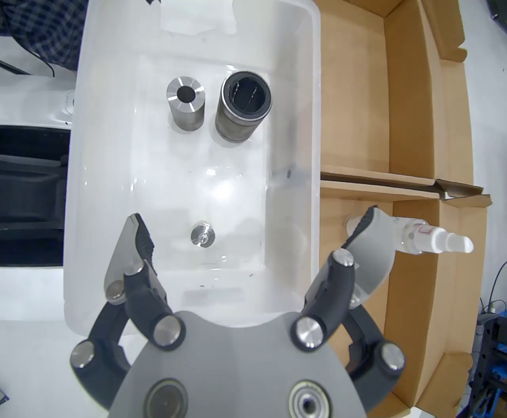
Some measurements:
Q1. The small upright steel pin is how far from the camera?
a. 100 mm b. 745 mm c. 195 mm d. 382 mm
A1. c.

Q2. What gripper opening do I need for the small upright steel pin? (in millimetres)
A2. 26 mm

